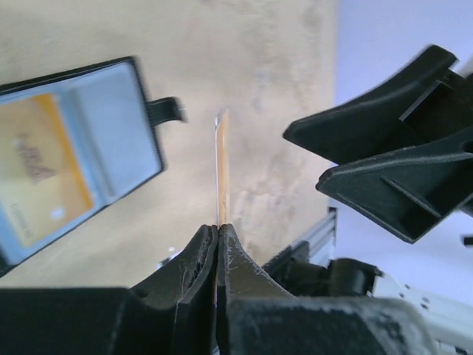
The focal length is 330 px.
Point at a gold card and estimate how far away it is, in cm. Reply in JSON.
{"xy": [15, 133], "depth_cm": 19.1}
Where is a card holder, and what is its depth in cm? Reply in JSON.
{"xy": [35, 148], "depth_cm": 20.1}
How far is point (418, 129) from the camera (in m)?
0.22
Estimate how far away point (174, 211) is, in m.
0.33
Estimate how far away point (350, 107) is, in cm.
21.2
